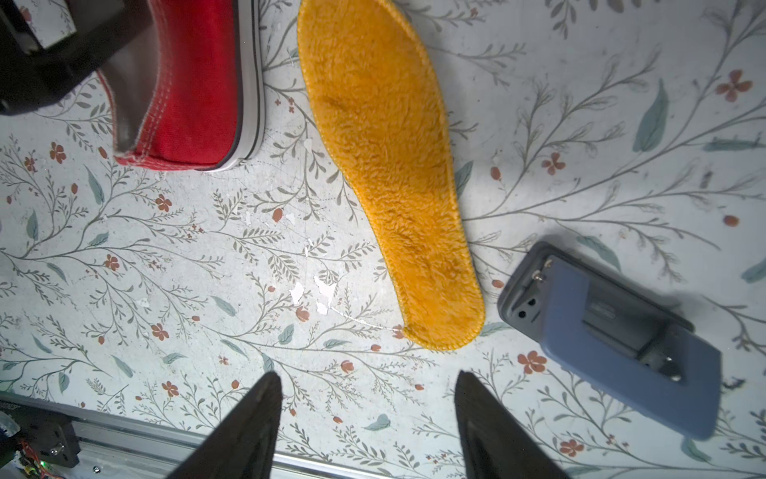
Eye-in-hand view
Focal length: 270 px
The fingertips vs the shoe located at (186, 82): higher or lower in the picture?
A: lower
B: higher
A
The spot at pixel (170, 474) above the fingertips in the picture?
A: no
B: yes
A
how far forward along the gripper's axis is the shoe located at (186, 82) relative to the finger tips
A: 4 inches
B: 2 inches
A
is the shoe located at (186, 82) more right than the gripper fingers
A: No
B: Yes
A
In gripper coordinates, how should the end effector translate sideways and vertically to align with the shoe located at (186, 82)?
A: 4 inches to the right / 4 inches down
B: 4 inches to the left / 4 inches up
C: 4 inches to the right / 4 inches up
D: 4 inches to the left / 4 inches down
B
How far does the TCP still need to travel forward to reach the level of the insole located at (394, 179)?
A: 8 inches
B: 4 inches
B
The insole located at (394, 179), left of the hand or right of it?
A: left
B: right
B
